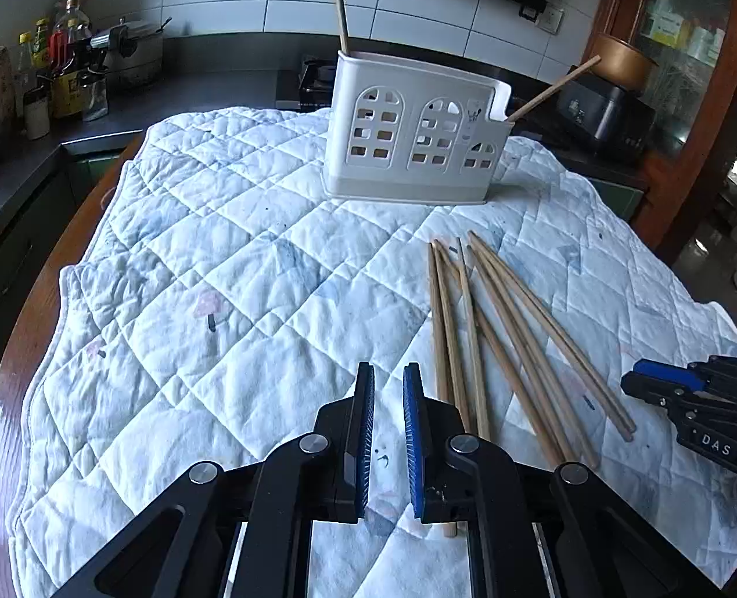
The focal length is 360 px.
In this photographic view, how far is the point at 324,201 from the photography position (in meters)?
0.344

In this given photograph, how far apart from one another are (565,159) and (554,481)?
87.9 centimetres

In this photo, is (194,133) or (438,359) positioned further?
(194,133)

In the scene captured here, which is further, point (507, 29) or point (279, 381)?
point (507, 29)

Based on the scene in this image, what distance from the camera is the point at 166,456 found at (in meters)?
0.155

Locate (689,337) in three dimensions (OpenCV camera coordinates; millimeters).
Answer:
(368, 51, 289)

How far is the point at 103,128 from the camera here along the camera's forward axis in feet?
1.595

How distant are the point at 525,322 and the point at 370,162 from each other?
20.5 centimetres

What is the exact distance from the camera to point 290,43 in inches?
32.57

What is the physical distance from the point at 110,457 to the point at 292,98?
0.705m

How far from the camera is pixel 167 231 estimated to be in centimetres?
28.0

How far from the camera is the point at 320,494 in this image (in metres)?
0.067

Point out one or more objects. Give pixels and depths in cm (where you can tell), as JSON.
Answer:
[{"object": "wooden cabinet", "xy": [692, 25]}, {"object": "quilted cloth", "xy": [210, 257], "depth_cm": 26.5}, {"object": "white slotted utensil holder", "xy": [413, 141], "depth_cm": 31.6}]

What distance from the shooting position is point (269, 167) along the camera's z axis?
0.377 m

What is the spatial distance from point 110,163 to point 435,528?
2.368 feet

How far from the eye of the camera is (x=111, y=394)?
171 mm

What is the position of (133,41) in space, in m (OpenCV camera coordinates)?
(-0.572, -0.596, 0.542)

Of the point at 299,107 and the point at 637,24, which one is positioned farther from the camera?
the point at 637,24
